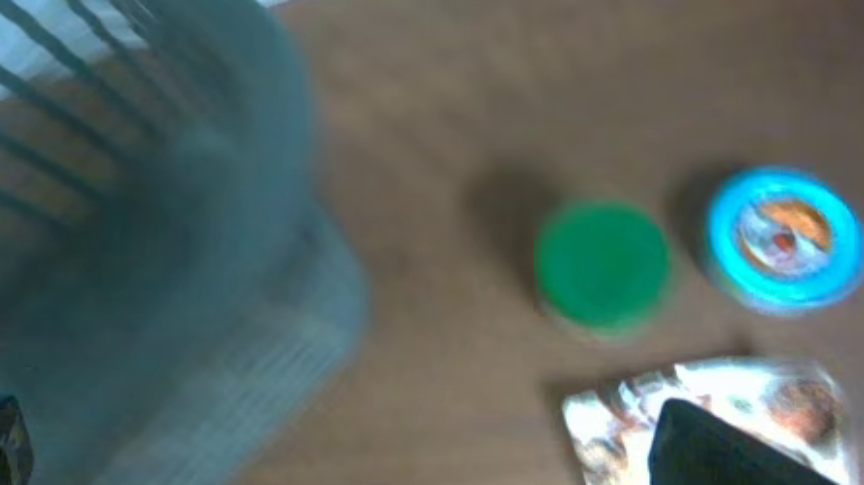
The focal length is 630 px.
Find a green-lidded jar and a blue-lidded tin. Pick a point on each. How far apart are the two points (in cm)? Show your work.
Green-lidded jar: pixel (604, 248), depth ≈ 32.7 cm
Blue-lidded tin: pixel (787, 238), depth ≈ 34.7 cm
Difference in the image plane ≈ 11.2 cm
Depth difference = 34.7 − 32.7 = 2.0 cm
Total distance = √(difference in the image plane² + depth difference²) = √(11.2² + 2.0²) = 11.4 cm
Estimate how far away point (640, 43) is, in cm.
44.1
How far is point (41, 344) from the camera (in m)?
0.482
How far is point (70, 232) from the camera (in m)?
0.507
